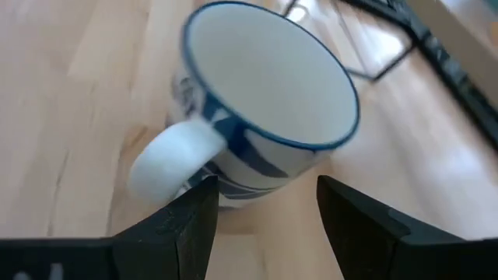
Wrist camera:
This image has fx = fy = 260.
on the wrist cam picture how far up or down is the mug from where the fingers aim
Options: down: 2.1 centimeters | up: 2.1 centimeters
up: 2.1 centimeters
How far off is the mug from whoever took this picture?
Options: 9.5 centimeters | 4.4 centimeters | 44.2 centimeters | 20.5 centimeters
9.5 centimeters
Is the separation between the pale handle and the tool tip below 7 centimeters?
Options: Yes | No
Yes
